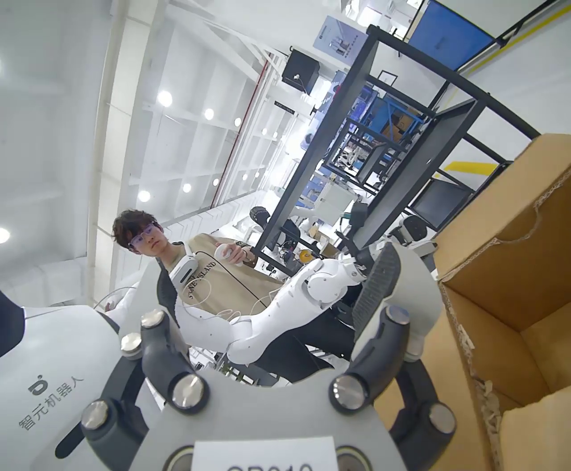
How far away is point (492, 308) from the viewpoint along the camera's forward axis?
28.0 centimetres

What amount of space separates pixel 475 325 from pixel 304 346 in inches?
28.79

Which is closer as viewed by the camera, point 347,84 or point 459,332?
point 459,332

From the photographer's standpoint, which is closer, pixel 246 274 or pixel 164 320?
pixel 164 320

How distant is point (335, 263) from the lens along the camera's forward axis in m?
0.48

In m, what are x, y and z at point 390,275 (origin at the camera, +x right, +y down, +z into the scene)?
(0.044, 0.017, 0.085)

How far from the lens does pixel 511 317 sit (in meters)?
0.28

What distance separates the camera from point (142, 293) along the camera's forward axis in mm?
91

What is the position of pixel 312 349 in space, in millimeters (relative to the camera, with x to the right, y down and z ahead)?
(136, 497, 910)

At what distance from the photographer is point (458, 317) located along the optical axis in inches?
9.87

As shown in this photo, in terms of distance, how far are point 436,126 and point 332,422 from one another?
949mm

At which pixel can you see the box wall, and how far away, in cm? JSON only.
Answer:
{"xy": [513, 266], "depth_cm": 24.9}

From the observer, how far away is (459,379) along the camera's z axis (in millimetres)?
189

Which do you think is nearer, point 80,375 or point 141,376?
point 141,376

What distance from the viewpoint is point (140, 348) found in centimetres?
7.4

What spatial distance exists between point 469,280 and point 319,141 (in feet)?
1.71

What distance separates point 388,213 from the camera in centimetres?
64.5

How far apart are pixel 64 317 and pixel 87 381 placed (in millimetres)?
131
